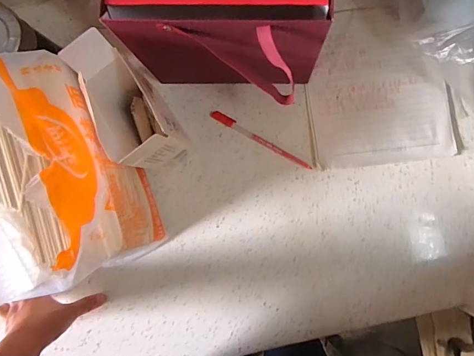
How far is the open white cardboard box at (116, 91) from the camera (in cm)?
47.2
